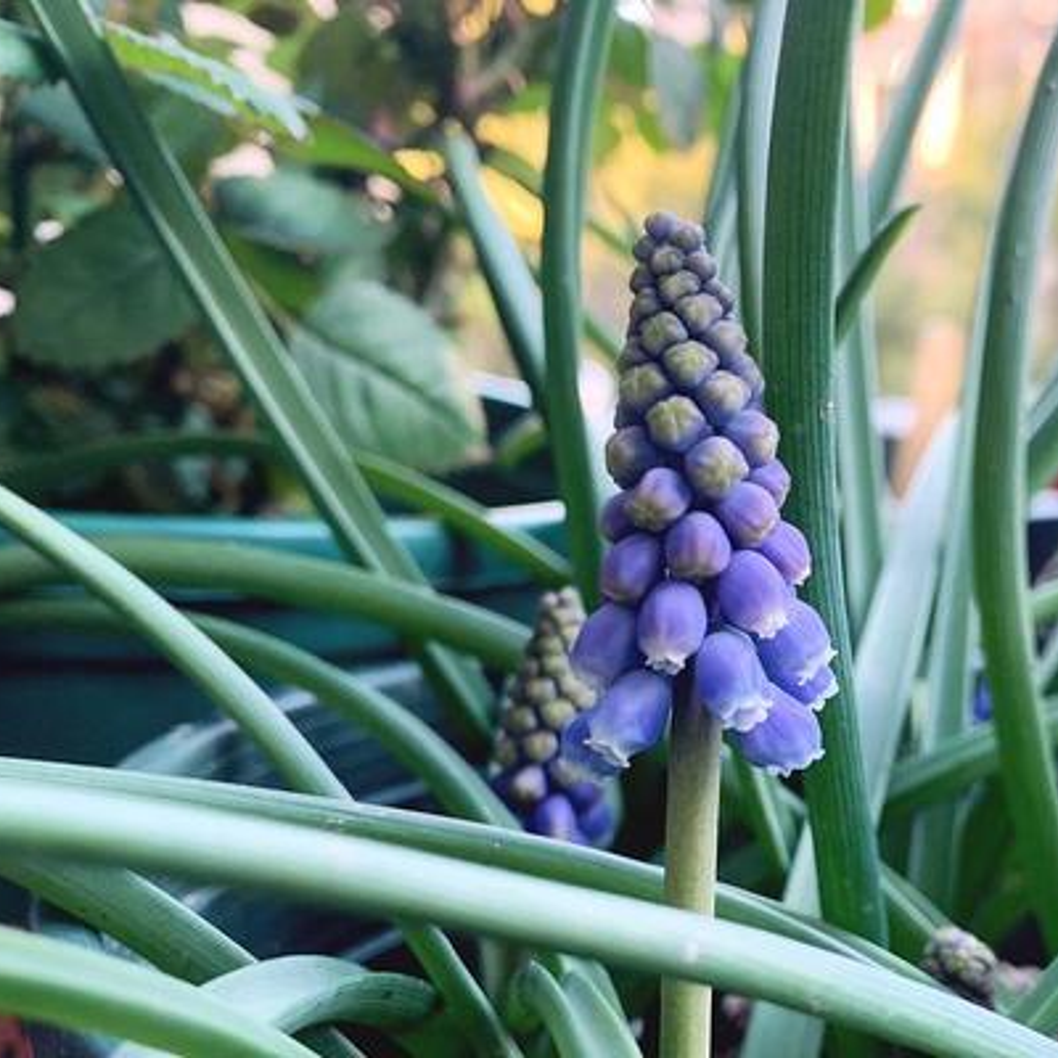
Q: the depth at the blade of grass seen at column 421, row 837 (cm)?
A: 21.9 cm
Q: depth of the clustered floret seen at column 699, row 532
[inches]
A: 7.9 in
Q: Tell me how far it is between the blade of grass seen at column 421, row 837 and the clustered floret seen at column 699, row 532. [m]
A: 0.042 m
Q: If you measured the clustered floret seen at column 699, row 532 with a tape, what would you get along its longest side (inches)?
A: 1.8 in
